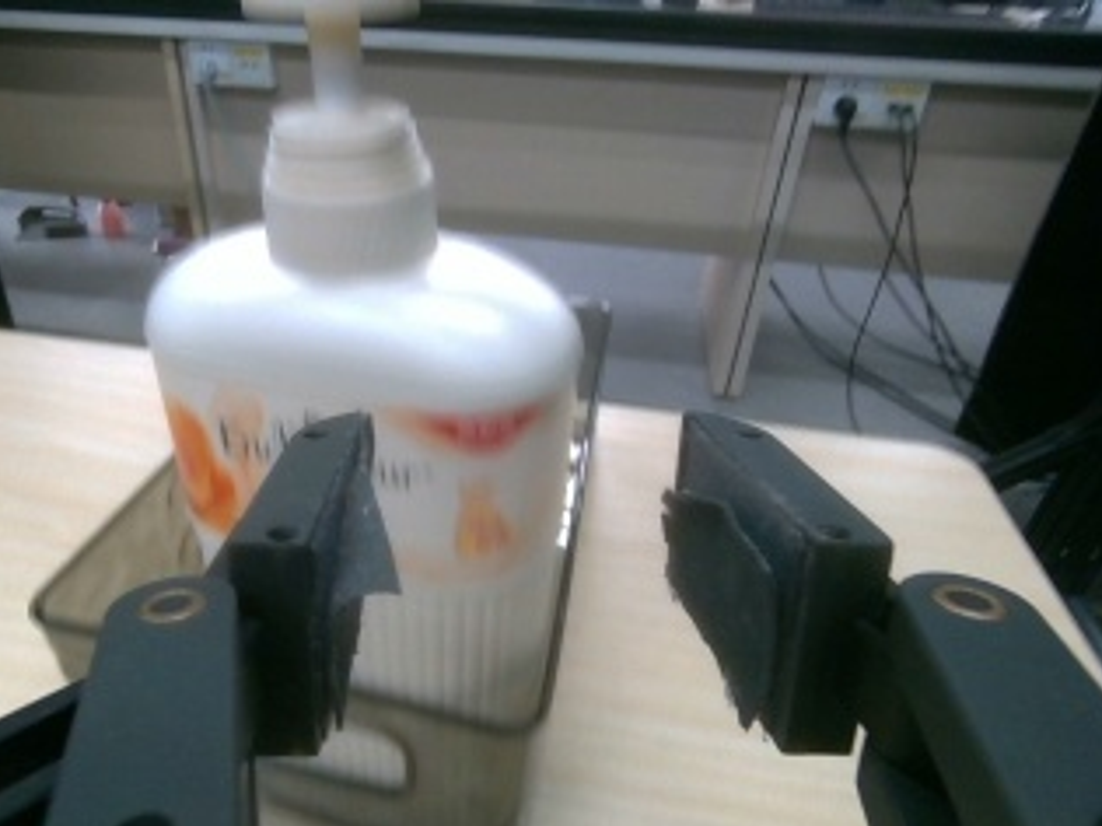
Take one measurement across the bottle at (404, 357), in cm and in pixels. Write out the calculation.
Real size ≈ 9.1 cm
Edges: (149, 332), (574, 374)
Size in the image = √((574 − 149)² + (374 − 332)²) = 427 px
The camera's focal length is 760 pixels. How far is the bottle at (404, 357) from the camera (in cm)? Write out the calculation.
Distance from the camera = focal length × real size ÷ size in the image = 760 × 9.1 ÷ 427 = 16.2 cm
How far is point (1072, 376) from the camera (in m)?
1.09
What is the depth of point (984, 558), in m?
0.36
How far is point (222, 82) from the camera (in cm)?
148.6
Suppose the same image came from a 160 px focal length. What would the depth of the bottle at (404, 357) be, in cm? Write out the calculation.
Distance from the camera = focal length × real size ÷ size in the image = 160 × 9.1 ÷ 427 = 3.4 cm
